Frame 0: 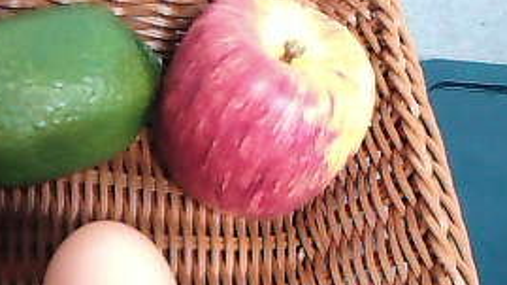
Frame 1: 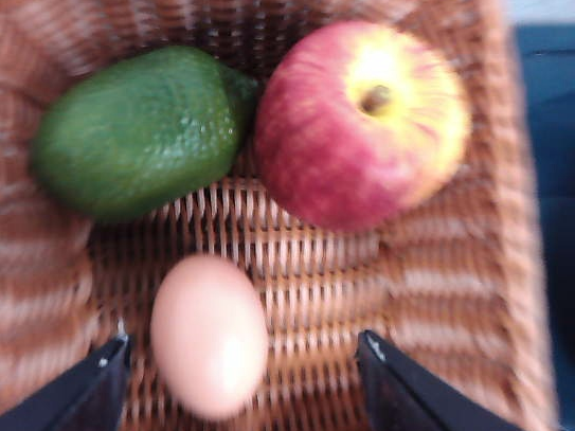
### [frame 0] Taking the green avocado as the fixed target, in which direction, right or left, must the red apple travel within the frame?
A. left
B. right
A

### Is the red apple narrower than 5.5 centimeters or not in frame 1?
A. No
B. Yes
A

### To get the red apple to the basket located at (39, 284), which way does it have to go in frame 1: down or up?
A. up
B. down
B

